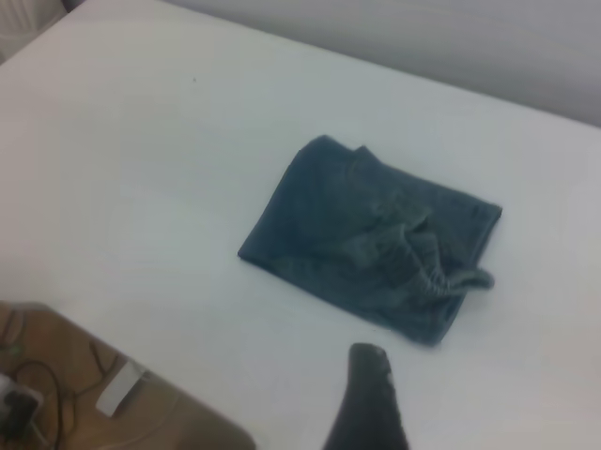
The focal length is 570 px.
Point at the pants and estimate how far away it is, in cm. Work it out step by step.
Location: (365, 233)
Edges: (274, 192), (489, 288)
Size in the image = √((489 − 274)² + (288 − 192)²) = 235 px
Physical size ≈ 29.1 cm
Depth = focal length × physical size / size in the image = 570 × 29.1 / 235 = 70.6 cm
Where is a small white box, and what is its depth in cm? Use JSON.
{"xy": [119, 387], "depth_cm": 162.5}
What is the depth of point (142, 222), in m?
0.776
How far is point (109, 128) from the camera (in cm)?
89.2
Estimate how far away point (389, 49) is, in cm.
92.0
